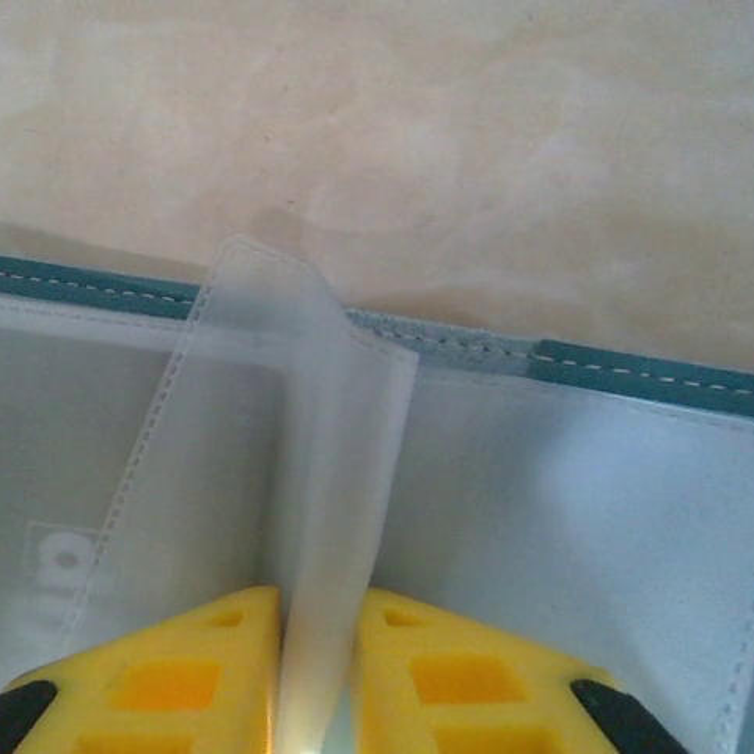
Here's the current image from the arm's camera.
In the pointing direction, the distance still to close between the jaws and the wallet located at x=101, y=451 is 0.3 in.
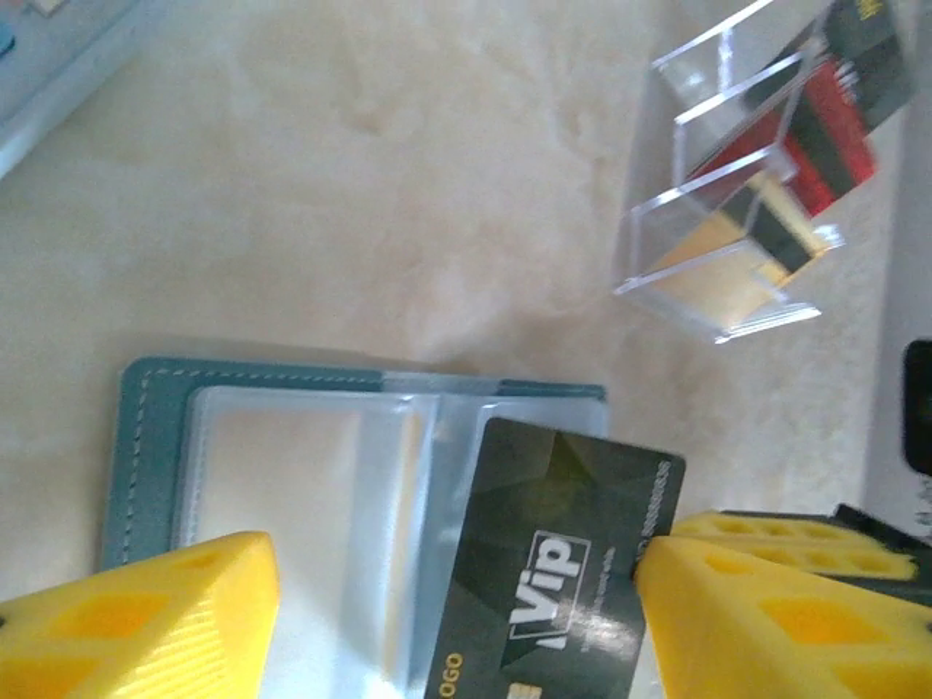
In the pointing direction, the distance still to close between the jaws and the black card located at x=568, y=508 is 1.7 in.
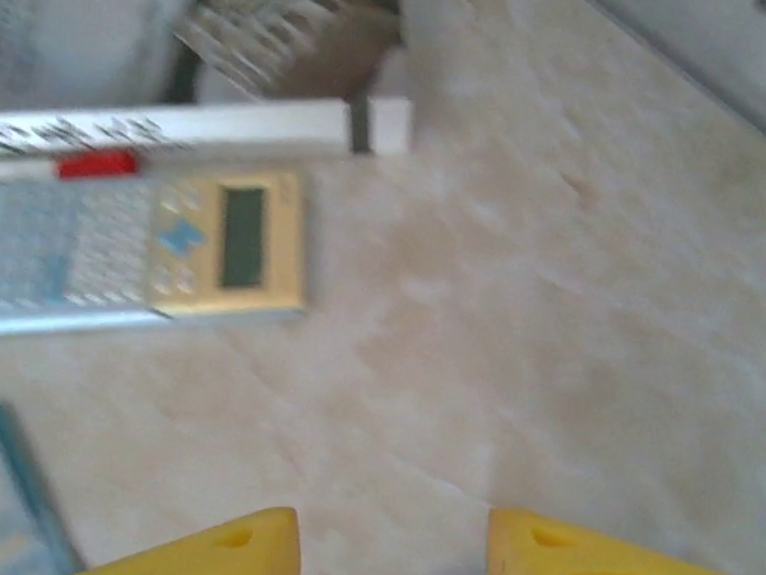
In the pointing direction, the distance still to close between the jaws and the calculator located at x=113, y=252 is 7.9 in.
